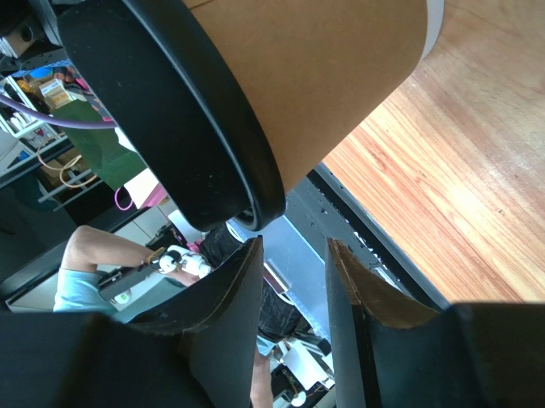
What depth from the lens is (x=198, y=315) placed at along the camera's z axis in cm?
7.3

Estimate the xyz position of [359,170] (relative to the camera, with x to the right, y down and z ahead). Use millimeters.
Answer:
(56, -21, 234)

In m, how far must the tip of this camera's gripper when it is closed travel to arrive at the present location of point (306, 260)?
0.323

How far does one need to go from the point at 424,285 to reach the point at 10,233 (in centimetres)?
547.4

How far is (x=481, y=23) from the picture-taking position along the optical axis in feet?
0.369

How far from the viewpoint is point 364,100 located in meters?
0.107

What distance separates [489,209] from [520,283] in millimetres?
46

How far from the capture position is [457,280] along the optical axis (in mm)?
220

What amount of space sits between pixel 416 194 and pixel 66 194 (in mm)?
5502

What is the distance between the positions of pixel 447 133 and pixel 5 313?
16.0cm

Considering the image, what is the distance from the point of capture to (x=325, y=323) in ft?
1.882

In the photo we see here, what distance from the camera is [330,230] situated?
1.111ft

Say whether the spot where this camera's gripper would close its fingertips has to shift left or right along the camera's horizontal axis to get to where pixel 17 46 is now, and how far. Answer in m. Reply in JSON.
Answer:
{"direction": "left", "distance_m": 0.112}

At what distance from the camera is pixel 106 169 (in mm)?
1037

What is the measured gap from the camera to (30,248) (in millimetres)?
4601

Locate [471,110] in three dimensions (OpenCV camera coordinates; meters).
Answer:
(0.077, -0.036, 0.136)

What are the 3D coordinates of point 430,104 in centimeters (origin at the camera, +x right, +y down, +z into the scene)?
(6.7, -4.2, 15.1)

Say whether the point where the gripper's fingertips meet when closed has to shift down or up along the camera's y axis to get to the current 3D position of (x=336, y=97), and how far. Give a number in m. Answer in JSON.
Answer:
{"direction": "up", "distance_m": 0.045}

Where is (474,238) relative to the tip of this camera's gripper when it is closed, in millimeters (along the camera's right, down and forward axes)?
(96, 1, 32)

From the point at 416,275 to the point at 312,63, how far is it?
0.225 metres

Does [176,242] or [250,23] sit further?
[176,242]

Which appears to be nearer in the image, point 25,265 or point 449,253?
point 449,253

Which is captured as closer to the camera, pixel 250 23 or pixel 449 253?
pixel 250 23

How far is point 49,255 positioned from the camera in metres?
4.545

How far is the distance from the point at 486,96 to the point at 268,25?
89 mm

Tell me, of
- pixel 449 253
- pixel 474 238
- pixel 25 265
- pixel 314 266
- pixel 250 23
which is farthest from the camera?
pixel 25 265

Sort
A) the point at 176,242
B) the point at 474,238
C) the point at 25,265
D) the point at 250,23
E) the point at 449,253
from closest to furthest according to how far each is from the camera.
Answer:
the point at 250,23
the point at 474,238
the point at 449,253
the point at 176,242
the point at 25,265
